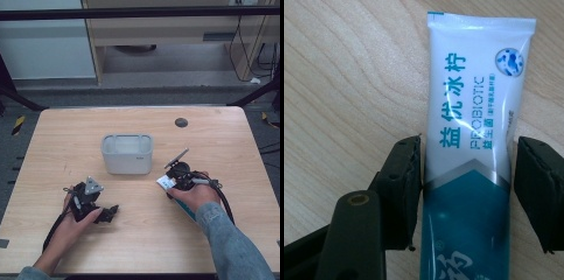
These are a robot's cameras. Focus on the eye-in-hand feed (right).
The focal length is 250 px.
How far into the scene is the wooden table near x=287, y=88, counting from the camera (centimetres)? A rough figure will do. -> 12 centimetres
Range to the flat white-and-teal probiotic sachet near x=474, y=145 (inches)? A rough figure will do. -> 4 inches
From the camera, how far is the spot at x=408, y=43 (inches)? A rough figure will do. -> 5 inches
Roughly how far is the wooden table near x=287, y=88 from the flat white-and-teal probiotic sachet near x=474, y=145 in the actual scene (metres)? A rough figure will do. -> 0.09 metres
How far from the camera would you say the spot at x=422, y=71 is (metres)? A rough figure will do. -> 0.12 metres
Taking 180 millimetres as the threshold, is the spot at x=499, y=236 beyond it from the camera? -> no
